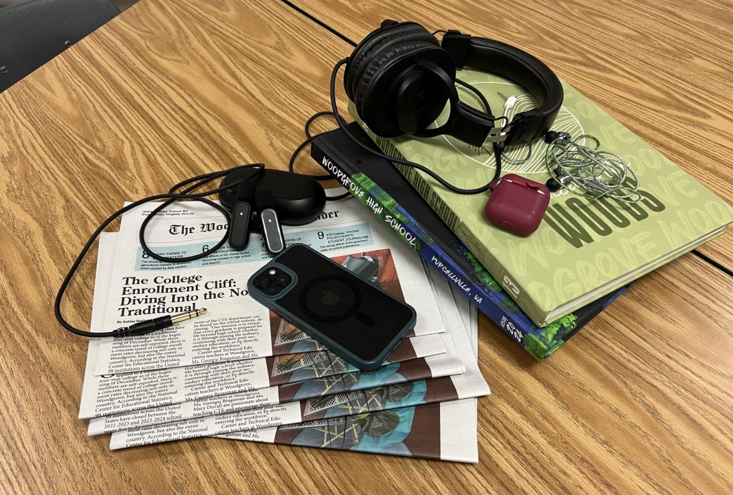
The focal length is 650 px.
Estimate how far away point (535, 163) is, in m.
0.576
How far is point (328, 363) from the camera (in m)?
0.500
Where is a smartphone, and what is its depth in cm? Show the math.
Location: (333, 305)
Edge pixels: (261, 267), (401, 341)
Size in pixels = √((401 - 261)² + (341 - 267)²) = 158 px
Actual size ≈ 12.7 cm
Distance from the camera = focal length × actual size / size in pixels = 650 × 12.7 / 158 = 52.2 cm
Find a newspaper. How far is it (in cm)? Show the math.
Location: (333, 401)
Edge pixels: (113, 448), (473, 357)
Size in pixels = √((473 - 113)² + (448 - 357)²) = 371 px
Actual size ≈ 28.2 cm
Distance from the camera = focal length × actual size / size in pixels = 650 × 28.2 / 371 = 49.4 cm
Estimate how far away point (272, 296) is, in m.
0.525
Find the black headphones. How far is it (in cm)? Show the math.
Location: (429, 80)
Edge pixels: (345, 70), (561, 102)
Size in pixels = √((561 - 345)² + (102 - 70)²) = 218 px
Actual size ≈ 18.5 cm
Distance from the camera = focal length × actual size / size in pixels = 650 × 18.5 / 218 = 55.2 cm
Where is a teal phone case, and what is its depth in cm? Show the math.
Location: (313, 327)
Edge pixels: (263, 267), (398, 344)
Size in pixels = √((398 - 263)² + (344 - 267)²) = 155 px
Actual size ≈ 12.5 cm
Distance from the camera = focal length × actual size / size in pixels = 650 × 12.5 / 155 = 52.4 cm
